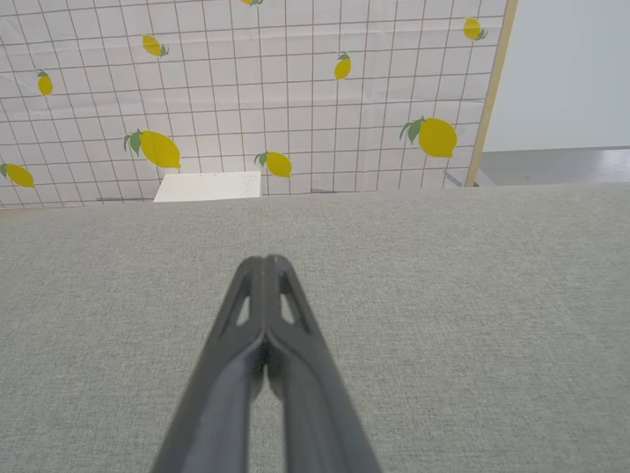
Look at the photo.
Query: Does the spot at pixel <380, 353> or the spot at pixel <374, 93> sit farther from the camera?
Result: The spot at pixel <374, 93>.
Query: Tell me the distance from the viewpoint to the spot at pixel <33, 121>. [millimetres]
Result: 816 mm.
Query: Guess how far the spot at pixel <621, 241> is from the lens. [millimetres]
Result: 372 mm.
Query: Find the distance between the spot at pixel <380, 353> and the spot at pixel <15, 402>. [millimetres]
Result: 224 mm.
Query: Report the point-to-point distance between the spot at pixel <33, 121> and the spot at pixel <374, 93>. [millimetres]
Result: 706 mm.
